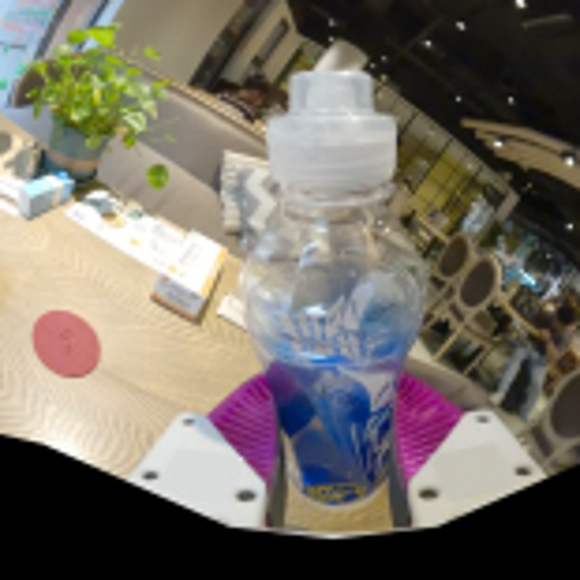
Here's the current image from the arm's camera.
depth check: the red round coaster seen at (65, 342) beyond the leafy potted plant seen at (91, 95)?
(a) No (b) Yes
a
Would you say the wooden table seen at (102, 387) or the spot at (480, 293) is farther from the camera?
(a) the spot at (480, 293) (b) the wooden table seen at (102, 387)
a
Distance between the red round coaster seen at (65, 342) and the leafy potted plant seen at (91, 95) please
(a) 0.37 m (b) 0.08 m (c) 0.22 m (d) 0.13 m
a
Depth to the spot at (237, 267), please.
(a) 0.65 m (b) 2.36 m (c) 1.24 m (d) 4.48 m
a
How much is the distance from the spot at (278, 35) to the wooden table seen at (102, 387)?
(a) 2.93 m (b) 5.89 m (c) 11.85 m
b
